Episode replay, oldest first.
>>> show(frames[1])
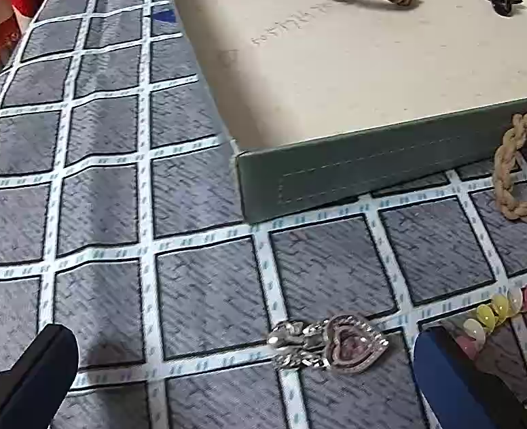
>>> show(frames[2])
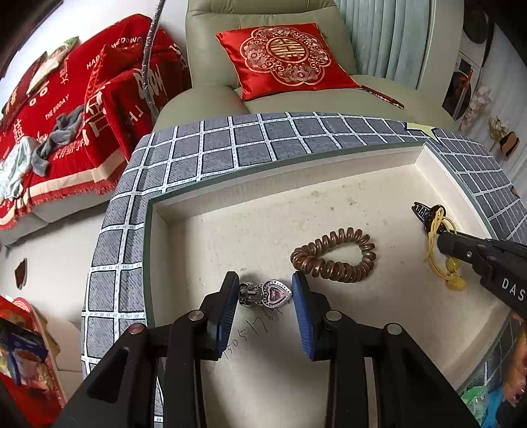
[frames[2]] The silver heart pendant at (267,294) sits 0.124 m from the camera.
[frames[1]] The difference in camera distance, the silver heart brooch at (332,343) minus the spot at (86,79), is -0.072 m.
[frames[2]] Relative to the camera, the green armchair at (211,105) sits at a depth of 0.409 m.
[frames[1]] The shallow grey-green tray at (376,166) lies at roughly 0.134 m from the camera.
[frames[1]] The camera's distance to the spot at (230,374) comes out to 0.115 m.
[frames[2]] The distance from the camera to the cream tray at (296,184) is 0.170 m.
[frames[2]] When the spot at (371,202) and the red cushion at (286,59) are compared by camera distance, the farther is the red cushion at (286,59).
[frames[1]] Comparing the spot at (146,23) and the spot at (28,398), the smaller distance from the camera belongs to the spot at (28,398).
